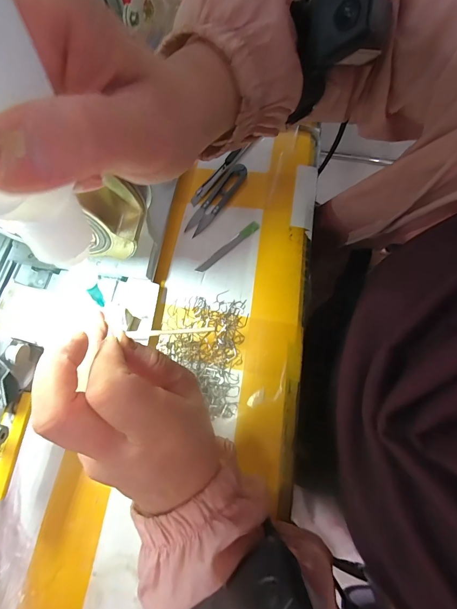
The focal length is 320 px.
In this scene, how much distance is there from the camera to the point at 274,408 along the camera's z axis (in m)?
0.287

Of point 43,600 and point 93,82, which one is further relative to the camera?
point 43,600

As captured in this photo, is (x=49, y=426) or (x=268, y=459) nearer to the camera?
(x=49, y=426)

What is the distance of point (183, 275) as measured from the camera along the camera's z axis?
0.320 meters

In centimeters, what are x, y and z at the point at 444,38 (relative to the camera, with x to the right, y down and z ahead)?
(12.7, -15.8, 17.6)

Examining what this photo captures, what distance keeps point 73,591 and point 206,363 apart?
0.630 ft

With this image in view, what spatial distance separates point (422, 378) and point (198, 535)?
149 mm

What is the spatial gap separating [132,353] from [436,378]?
0.169 m

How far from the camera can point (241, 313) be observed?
309mm

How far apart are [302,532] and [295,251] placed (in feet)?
0.741

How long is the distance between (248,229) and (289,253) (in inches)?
1.98

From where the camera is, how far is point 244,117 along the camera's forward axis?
5.88 inches

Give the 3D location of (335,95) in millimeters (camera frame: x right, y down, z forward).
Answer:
(73, -143, 202)

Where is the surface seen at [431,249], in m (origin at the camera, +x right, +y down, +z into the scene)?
(0.139, -0.040, 0.227)

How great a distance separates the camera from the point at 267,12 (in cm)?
13.1

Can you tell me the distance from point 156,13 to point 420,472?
0.444 metres

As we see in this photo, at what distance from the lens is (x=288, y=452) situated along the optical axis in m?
0.283

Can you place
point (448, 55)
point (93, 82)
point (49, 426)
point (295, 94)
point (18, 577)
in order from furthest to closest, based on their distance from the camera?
point (18, 577), point (448, 55), point (295, 94), point (49, 426), point (93, 82)

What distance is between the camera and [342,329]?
45.3 centimetres

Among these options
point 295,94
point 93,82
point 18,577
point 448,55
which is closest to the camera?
point 93,82

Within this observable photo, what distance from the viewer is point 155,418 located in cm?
13.8

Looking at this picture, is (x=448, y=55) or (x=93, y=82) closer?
(x=93, y=82)

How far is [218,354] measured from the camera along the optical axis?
300 mm
